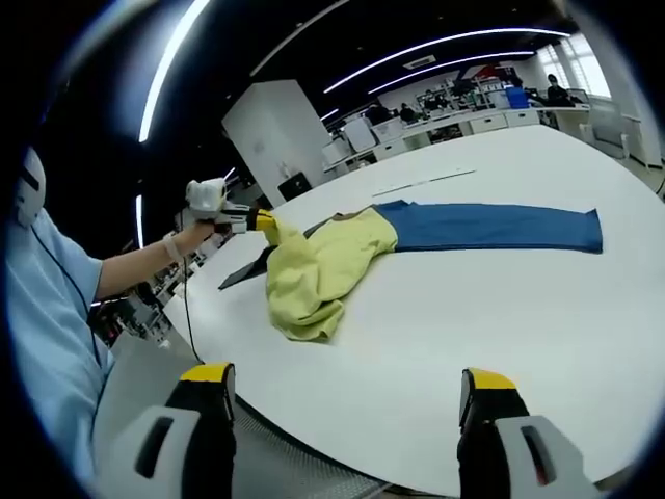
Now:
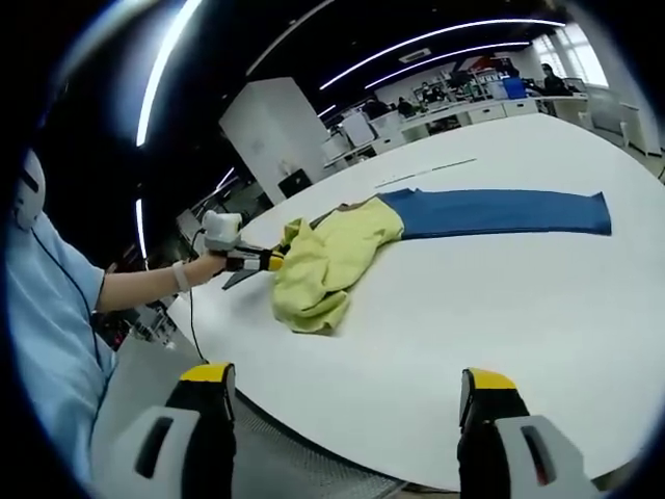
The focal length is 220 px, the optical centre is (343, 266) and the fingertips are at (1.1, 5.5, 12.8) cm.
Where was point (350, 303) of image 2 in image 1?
[345, 313]
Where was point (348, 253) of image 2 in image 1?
[342, 263]
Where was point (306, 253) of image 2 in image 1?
[301, 261]
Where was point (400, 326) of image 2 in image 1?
[392, 337]
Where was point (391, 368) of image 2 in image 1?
[383, 376]
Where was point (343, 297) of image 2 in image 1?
[338, 307]
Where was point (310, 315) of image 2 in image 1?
[306, 324]
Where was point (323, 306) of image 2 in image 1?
[319, 315]
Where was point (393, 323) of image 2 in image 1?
[385, 334]
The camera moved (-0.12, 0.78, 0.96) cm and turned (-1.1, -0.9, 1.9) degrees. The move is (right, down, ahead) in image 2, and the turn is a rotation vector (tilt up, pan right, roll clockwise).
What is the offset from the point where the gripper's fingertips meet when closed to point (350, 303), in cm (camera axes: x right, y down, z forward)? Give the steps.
Match in image 1: (345, 313)
Lens distortion: small
With the camera's turn undone = (345, 313) rotated by (1.1, 0.9, -1.9) degrees = (350, 308)
Parallax in y = 308 - 303 = 5 px, too small to triangulate
Depth by eye ≈ 25.6 cm
Right of the camera ≈ 0.8 cm
Down from the camera ≈ 4.5 cm
Offset = (right, down, depth) - fingertips = (0.8, 4.5, 25.6) - (1.1, 5.5, 12.8) = (-0.3, -1.0, 12.8) cm
Would closing now pinch that exact spot? no
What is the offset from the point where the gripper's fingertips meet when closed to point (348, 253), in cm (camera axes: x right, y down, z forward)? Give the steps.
Match in image 1: (342, 263)
Lens distortion: small
With the camera's turn undone = (342, 263) rotated by (1.1, 0.9, -1.9) degrees = (345, 259)
Parallax in y = 259 - 253 = 6 px, too small to triangulate
Depth by eye ≈ 31.5 cm
Right of the camera = (x - centre x) × depth / focal length = (348 - 343) × 31.5 / 220 = 0.7 cm
Down from the camera = (y - centre y) × depth / focal length = (253 - 266) × 31.5 / 220 = -1.9 cm
Offset = (right, down, depth) - fingertips = (0.7, -1.9, 31.5) - (1.1, 5.5, 12.8) = (-0.4, -7.4, 18.7) cm
Would closing now pinch that exact spot? no
